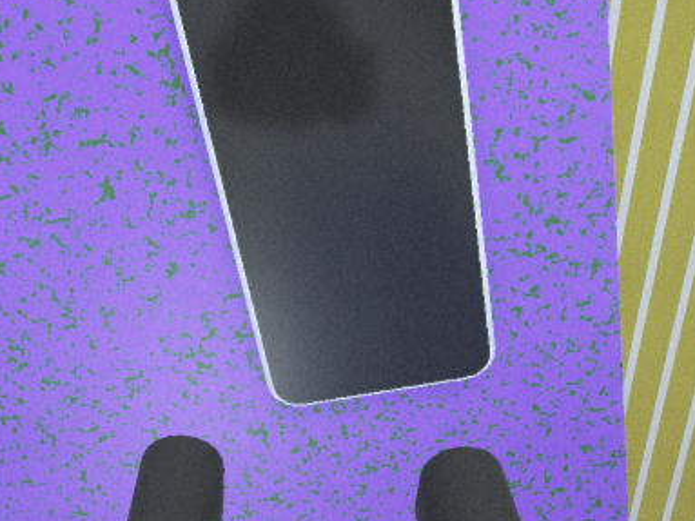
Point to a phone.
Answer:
[340, 135]

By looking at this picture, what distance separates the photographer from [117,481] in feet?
0.922

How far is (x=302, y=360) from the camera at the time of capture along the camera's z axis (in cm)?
25.2

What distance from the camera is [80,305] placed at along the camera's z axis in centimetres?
24.6

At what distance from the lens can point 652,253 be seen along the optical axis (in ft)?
0.836

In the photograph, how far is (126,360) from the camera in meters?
0.257

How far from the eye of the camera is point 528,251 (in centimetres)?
25.0

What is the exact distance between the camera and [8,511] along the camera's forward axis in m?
0.284
